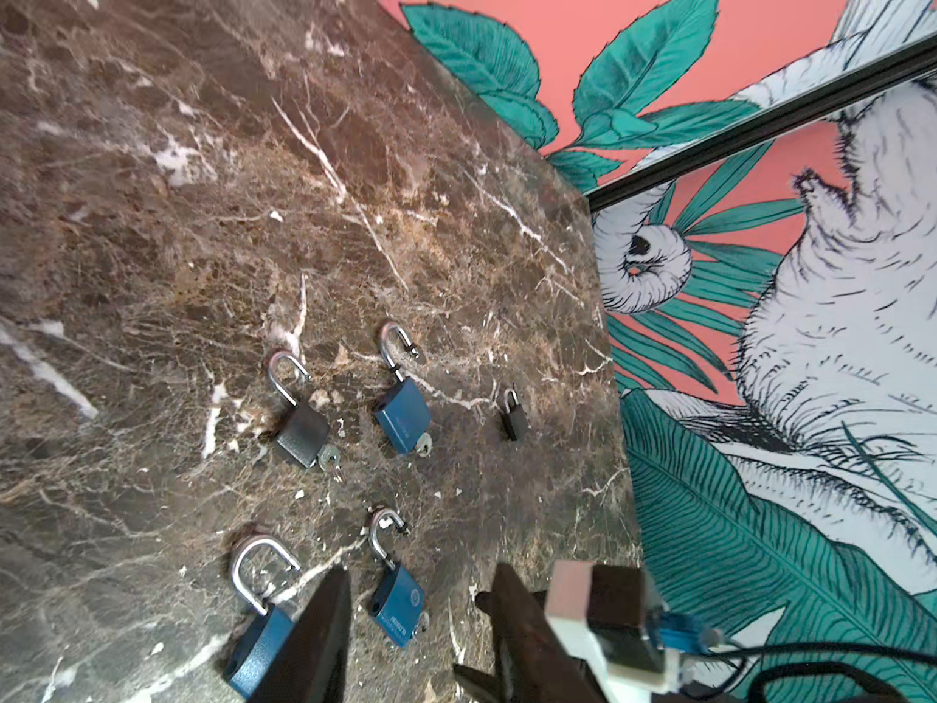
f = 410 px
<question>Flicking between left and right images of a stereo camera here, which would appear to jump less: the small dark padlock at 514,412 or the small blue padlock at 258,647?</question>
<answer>the small dark padlock</answer>
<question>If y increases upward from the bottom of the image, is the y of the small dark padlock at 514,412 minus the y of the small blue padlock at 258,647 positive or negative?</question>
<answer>positive</answer>
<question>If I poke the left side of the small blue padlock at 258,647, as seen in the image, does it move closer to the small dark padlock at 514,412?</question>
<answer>yes</answer>
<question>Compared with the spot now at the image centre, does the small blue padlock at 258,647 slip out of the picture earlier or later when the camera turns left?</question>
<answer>later</answer>
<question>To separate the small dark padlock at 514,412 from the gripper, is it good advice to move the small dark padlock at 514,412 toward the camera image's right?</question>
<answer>yes</answer>
